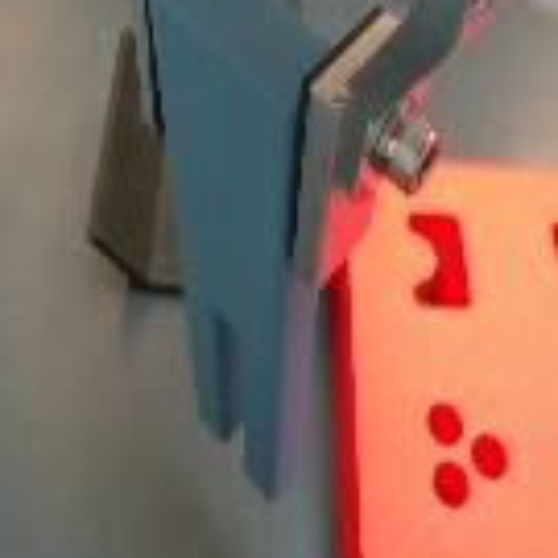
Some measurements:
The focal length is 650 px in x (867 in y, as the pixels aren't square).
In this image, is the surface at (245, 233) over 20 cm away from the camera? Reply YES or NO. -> NO
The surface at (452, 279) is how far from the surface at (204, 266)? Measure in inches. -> 7.2 in
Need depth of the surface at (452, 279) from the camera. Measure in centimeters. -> 33.3 cm
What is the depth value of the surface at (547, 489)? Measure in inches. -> 10.7 in
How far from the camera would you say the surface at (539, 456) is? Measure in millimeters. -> 278 mm
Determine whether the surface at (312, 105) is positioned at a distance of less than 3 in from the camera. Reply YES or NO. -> NO
